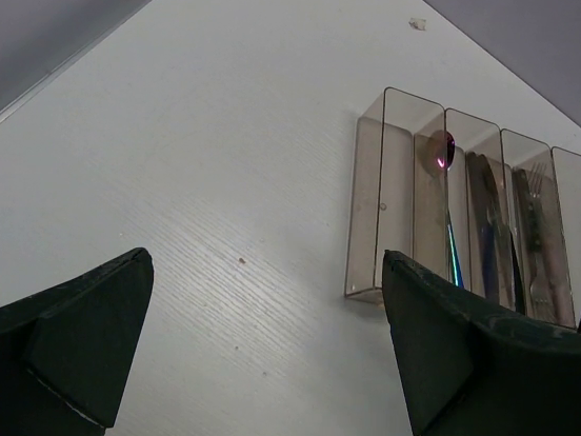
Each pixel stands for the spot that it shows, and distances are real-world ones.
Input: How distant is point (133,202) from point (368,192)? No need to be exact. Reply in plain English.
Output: Around 0.25 m, point to point.
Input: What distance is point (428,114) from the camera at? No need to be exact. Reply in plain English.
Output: About 0.48 m.
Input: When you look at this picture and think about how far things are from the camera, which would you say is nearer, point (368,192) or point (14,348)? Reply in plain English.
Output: The closer one is point (14,348).
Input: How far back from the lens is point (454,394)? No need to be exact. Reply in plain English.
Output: 0.09 m.
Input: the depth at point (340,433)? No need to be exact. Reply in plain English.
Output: Around 0.38 m.
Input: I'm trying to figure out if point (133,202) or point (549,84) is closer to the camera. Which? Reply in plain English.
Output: Point (133,202) is the nearer one.
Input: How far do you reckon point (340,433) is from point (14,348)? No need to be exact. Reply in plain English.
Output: Around 0.36 m, point to point.
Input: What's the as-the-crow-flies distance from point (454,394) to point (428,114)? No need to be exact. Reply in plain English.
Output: Roughly 0.44 m.
